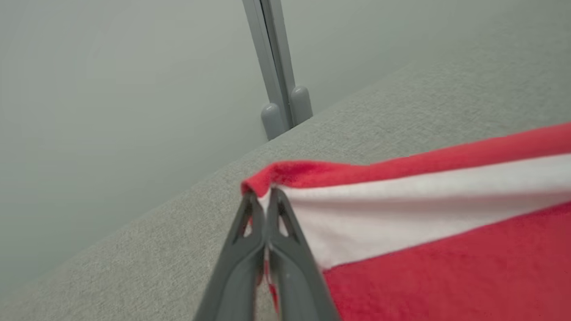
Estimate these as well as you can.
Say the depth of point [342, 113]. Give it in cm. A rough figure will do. 30 centimeters
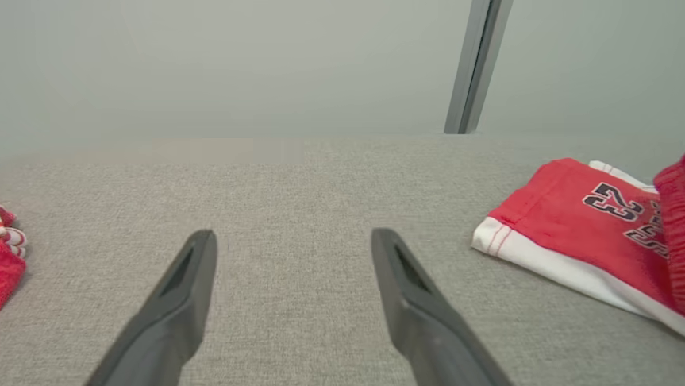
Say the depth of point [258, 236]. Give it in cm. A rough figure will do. 26 centimeters
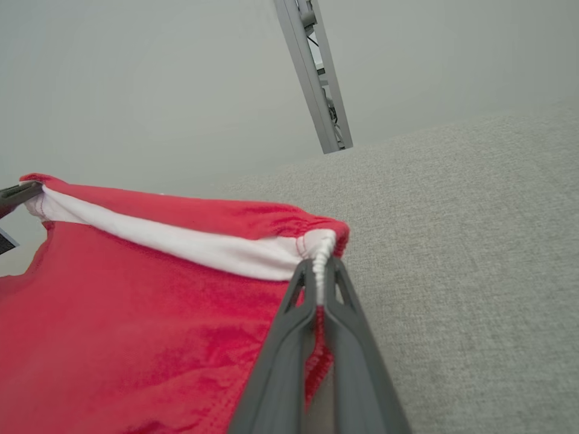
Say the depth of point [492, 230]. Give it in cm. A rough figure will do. 16 centimeters
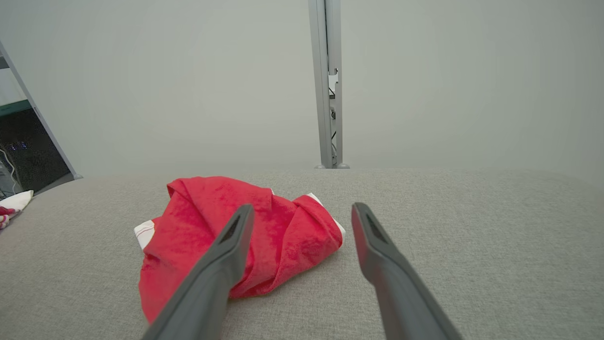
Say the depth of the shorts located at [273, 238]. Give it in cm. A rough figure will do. 21 centimeters
